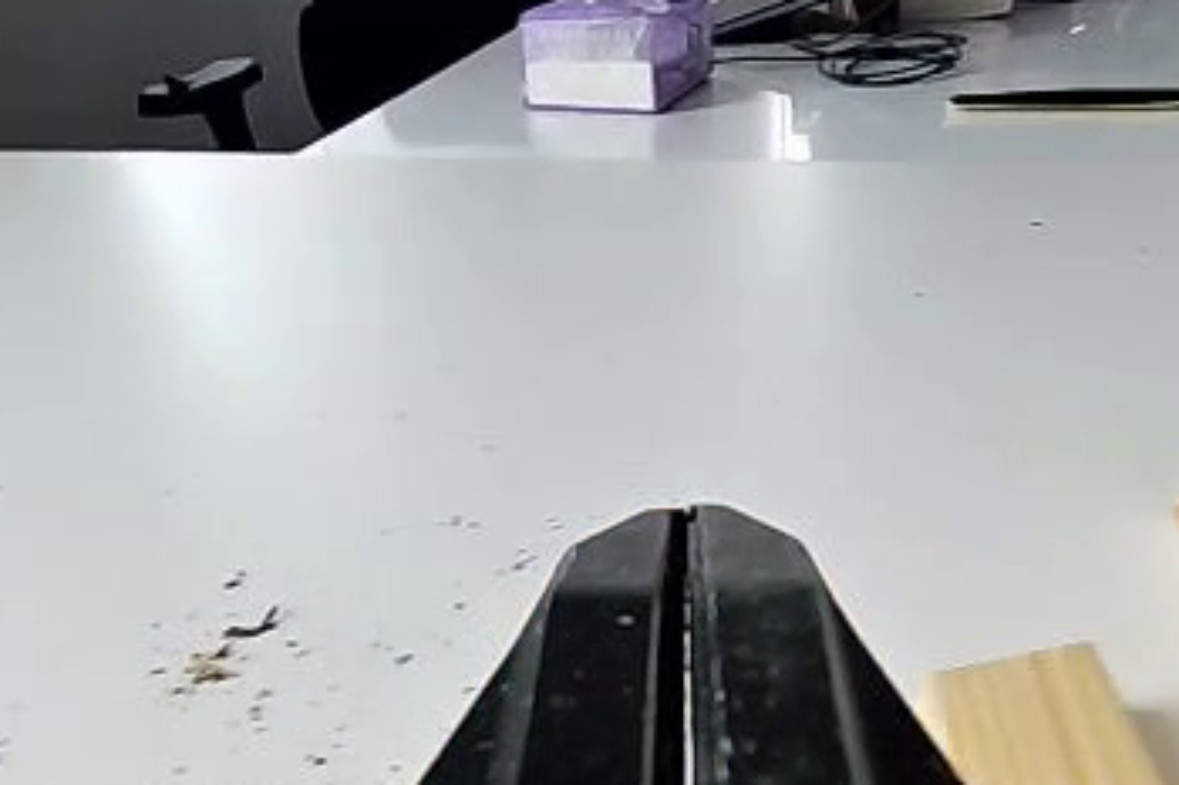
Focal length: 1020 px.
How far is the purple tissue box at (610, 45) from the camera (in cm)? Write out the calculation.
Real size: about 12.6 cm
Edges: (523, 45), (709, 45)
Apparent size = 709 - 523 = 186 px
Distance from the camera = focal length * real size / apparent size = 1020 * 12.6 / 186 = 69.1 cm
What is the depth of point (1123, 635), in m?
0.232
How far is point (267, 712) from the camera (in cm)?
22.4
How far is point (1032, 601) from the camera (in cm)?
24.4
